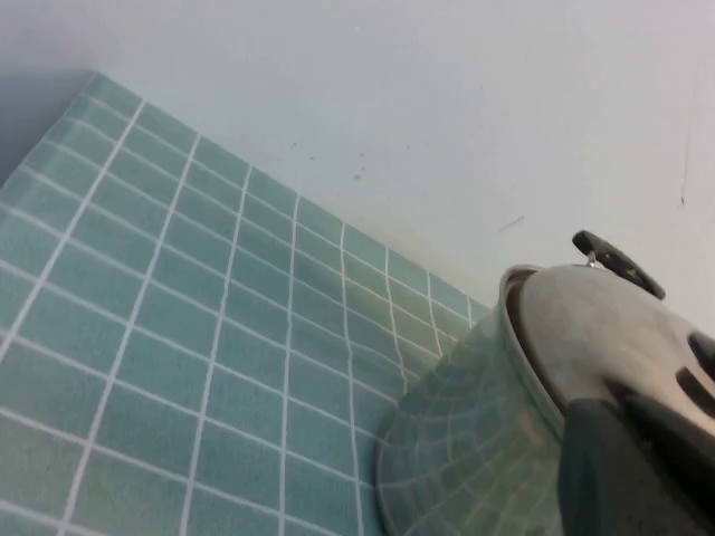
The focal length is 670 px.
Query: Find the distance between pixel column 246, row 299 and pixel column 413, row 309. Give it in centimeters. Format: JSON
Result: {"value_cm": 17.8}
Query: Find the distance between pixel column 217, row 82 and pixel column 269, row 432. Give it in centimeters. Format: JSON
Result: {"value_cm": 31.3}
Query: Find the distance between pixel column 418, row 45 and pixel column 473, row 133. Give it in centimeters. Format: JSON
Result: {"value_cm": 9.0}
Query: What distance is pixel column 311, row 257 from the camera at, in centimeters? Format: JSON
Result: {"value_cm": 47.3}
Query: Pixel column 269, row 432 further away than pixel column 473, row 133? Format: JSON
Result: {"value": false}
Query: Would pixel column 246, row 299 be farther from the viewpoint than pixel column 217, row 82? Format: JSON
Result: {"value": false}
